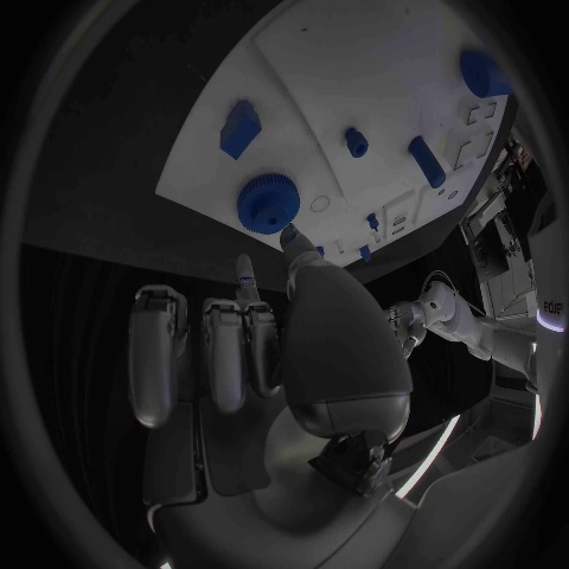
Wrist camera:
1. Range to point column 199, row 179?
around 10.9 cm
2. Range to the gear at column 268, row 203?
around 12.9 cm
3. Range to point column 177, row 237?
around 16.2 cm
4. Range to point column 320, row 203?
around 16.6 cm
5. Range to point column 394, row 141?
around 9.3 cm
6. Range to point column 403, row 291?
around 97.5 cm
